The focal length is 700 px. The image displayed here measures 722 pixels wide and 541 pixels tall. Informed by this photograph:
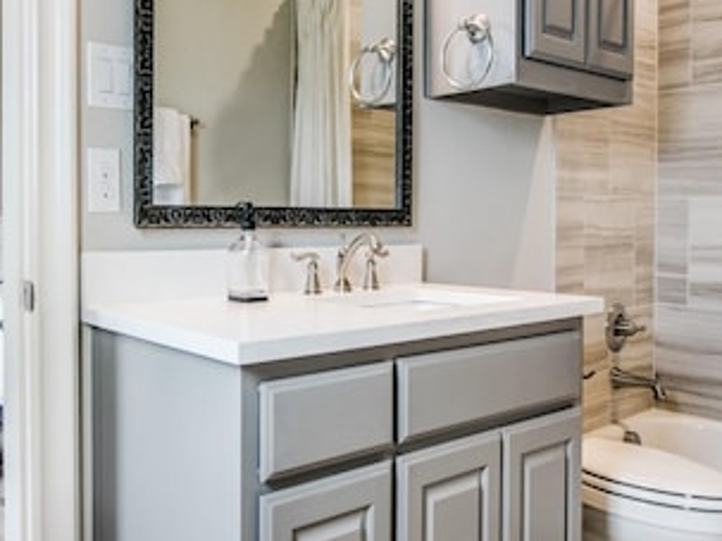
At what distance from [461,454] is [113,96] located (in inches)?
37.9

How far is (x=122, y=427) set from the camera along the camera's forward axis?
4.16 feet

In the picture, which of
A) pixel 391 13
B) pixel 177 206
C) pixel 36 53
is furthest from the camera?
pixel 391 13

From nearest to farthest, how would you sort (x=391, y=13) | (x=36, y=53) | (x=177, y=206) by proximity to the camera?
(x=36, y=53)
(x=177, y=206)
(x=391, y=13)

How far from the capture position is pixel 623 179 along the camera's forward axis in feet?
9.40

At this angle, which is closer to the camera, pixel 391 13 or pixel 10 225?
pixel 10 225

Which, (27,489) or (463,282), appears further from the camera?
(463,282)

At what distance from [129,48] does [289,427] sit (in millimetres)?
836

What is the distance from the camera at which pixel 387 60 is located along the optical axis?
1.90m

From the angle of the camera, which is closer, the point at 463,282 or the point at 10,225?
the point at 10,225

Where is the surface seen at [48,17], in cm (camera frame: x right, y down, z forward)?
(-59, -48, 122)

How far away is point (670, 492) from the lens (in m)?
1.95

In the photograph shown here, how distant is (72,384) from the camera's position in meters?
1.32

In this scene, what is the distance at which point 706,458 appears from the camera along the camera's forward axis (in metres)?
2.91

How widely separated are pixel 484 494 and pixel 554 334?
380 millimetres

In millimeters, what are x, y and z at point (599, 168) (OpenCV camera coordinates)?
(821, -379, 2731)

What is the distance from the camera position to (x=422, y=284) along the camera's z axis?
200cm

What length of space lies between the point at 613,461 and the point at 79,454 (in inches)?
57.6

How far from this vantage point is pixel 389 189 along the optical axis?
1.93 metres

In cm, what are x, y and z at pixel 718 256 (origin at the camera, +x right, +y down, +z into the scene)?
(128, -7, 293)

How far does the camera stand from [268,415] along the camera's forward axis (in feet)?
3.45

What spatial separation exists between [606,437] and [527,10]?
4.85 ft

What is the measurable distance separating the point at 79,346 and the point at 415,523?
0.70m
